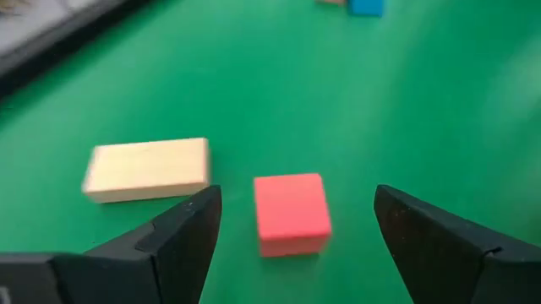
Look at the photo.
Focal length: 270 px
Input: Of the tan block @ <155, 169> or the red cube @ <293, 219>, which would a left-moving sweep hit last?
Output: the tan block
Input: When the red cube @ <293, 219> is pulled away from the tan block @ <155, 169>, which side of the red cube @ <293, 219> goes last, right or left?
Output: left
Input: Trimming the image from the top edge downward, which of the tan block @ <155, 169> or the red cube @ <293, 219> stays visible longer?
Output: the red cube
